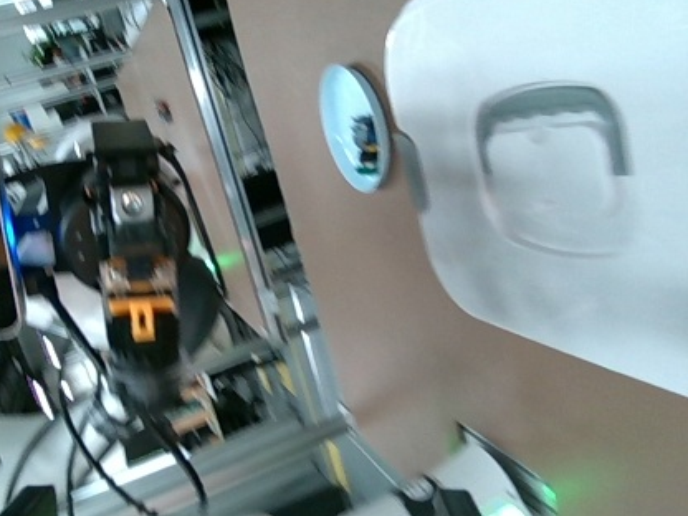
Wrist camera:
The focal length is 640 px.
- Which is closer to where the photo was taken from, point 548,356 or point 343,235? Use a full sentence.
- Between point 548,356 and point 343,235, the one closer to the camera is point 548,356.
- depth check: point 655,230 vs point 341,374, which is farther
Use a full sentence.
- Of point 655,230 and point 341,374, the one farther from the camera is point 341,374.
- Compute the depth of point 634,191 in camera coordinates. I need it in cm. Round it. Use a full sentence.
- The estimated depth of point 634,191 from the camera is 32 centimeters.
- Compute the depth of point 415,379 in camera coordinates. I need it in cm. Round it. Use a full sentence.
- In camera coordinates, point 415,379 has a depth of 108 centimeters.
